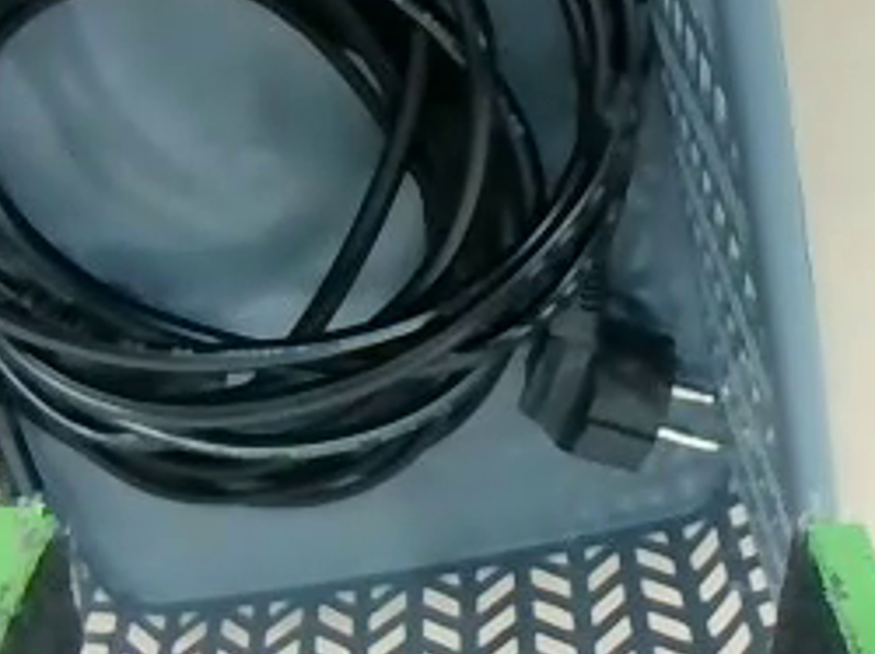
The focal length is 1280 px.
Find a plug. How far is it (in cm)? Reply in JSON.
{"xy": [600, 389], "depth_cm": 31.0}
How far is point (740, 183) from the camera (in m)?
0.189
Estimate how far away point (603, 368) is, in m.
0.310
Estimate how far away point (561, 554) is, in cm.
37.1
